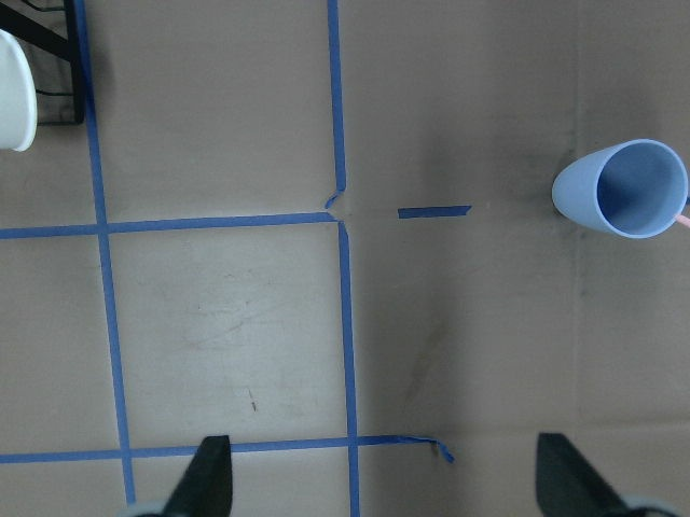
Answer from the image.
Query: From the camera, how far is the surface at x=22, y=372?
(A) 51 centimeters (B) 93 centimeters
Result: A
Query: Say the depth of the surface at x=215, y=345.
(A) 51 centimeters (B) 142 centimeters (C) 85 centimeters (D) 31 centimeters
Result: A
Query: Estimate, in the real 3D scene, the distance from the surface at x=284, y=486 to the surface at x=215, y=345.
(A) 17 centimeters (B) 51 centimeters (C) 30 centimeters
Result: A
